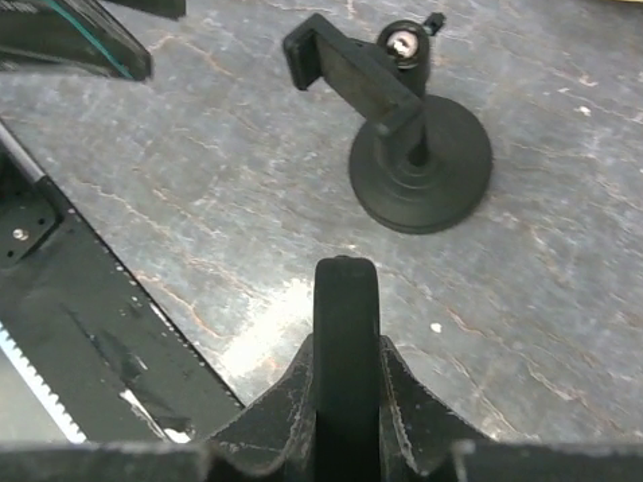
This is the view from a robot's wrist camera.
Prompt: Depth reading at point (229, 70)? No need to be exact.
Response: 48 cm

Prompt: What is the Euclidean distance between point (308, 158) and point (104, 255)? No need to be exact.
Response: 20 cm

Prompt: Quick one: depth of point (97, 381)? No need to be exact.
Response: 45 cm

